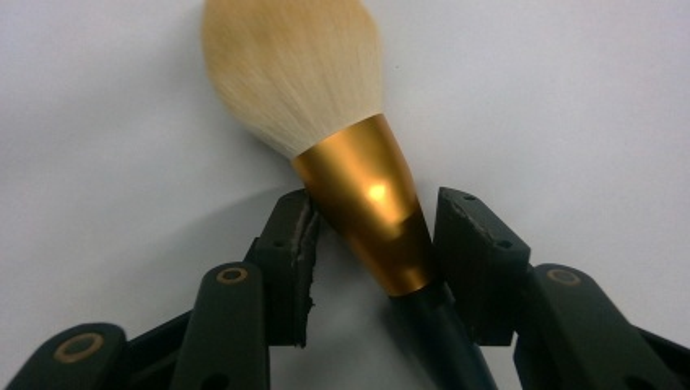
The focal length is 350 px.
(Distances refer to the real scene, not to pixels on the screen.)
What distance is there between pixel (319, 254) and pixel (366, 163)? Answer: approx. 0.043 metres
What distance is there between pixel (168, 119) and pixel (77, 304)? Answer: approx. 0.065 metres
What distance is there between pixel (5, 199) and pixel (412, 332)? Answer: approx. 0.129 metres
Is the gap between the camera and pixel (5, 199) smaller than 0.06 metres? True or false? Answer: false
camera to pixel (168, 119) distance pls Answer: approx. 0.113 metres
what depth is pixel (319, 254) at Answer: approx. 0.114 metres
Camera-to-pixel (366, 163) range? Answer: approx. 0.083 metres
